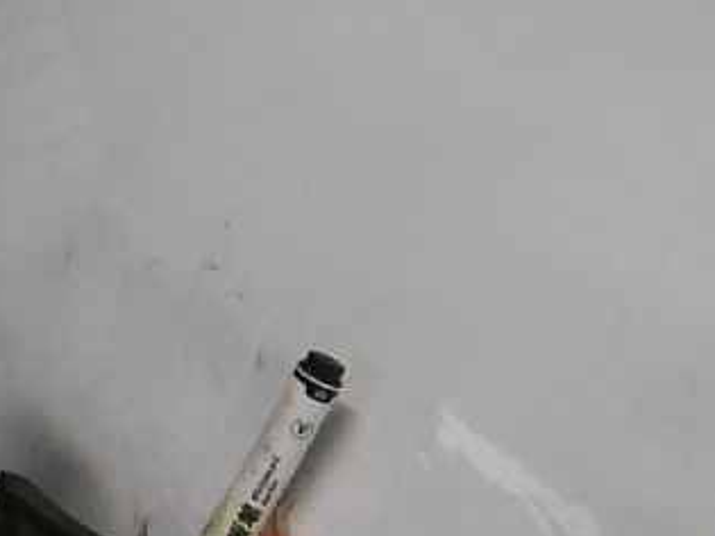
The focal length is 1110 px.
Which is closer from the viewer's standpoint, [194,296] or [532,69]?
[532,69]

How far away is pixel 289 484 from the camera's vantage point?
363mm

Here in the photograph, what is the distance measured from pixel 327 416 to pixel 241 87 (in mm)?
156

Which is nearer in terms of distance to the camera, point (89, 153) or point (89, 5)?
point (89, 153)

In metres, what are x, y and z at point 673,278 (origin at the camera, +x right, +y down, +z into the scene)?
(0.087, 0.003, 0.306)

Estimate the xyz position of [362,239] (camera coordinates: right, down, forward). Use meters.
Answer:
(0.002, -0.010, 0.383)

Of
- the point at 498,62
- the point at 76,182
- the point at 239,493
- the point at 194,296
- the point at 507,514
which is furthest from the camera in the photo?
the point at 76,182

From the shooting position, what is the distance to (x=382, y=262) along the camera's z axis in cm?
37.3

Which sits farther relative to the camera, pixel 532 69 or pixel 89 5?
pixel 89 5

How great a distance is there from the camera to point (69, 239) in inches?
19.25

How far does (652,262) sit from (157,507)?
196 mm

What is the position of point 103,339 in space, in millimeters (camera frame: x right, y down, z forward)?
(-102, 29, 450)

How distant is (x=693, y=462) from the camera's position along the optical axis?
0.28 metres

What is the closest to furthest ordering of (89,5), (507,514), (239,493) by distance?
(507,514) < (239,493) < (89,5)

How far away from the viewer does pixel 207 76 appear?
1.538 ft

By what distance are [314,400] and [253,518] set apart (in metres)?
0.04

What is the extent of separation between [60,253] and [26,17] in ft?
0.52

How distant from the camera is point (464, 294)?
1.142 feet

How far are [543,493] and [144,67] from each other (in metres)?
0.29

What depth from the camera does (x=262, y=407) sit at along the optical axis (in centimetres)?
38.3

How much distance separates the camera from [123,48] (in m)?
0.52

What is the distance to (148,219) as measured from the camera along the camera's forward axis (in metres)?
0.46

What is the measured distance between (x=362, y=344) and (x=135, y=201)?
0.492 feet
